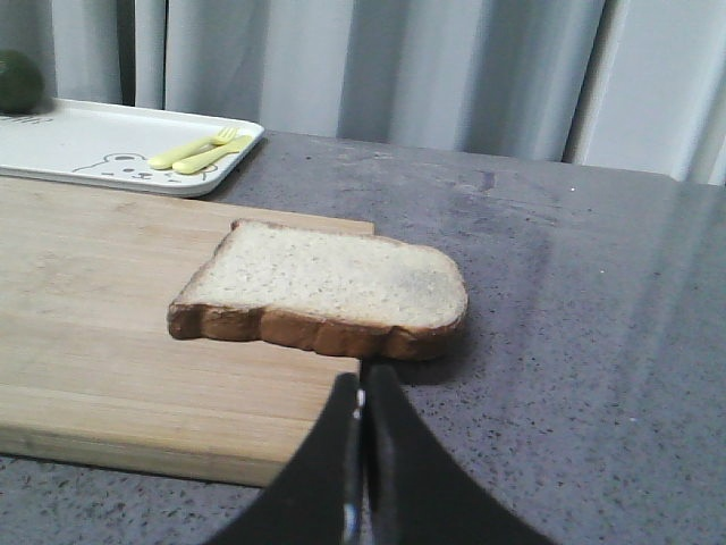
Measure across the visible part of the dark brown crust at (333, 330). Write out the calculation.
Actual size ≈ 13.1 cm
Edge pixels: (168, 326), (455, 334)
Size in pixels = sqrt((455 - 168)^2 + (334 - 326)^2) = 287 px
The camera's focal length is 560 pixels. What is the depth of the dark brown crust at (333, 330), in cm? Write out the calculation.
Distance = focal length * actual size / size in pixels = 560 * 13.1 / 287 = 25.6 cm
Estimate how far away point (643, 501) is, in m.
0.217
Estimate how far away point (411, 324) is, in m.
0.258
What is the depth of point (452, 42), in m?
0.695
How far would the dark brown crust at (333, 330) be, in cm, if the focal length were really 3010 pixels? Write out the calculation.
Distance = focal length * actual size / size in pixels = 3010 * 13.1 / 287 = 137.4 cm
